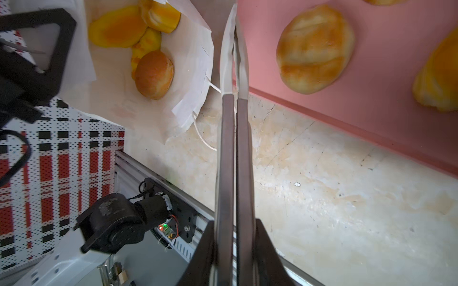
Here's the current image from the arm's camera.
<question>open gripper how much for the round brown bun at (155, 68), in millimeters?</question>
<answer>73 mm</answer>
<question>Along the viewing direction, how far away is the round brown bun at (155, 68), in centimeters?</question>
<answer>31.2 cm</answer>
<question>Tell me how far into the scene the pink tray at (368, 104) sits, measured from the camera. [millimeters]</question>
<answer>171 mm</answer>
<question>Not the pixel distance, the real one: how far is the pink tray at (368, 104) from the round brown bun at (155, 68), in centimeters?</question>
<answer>34.1 cm</answer>
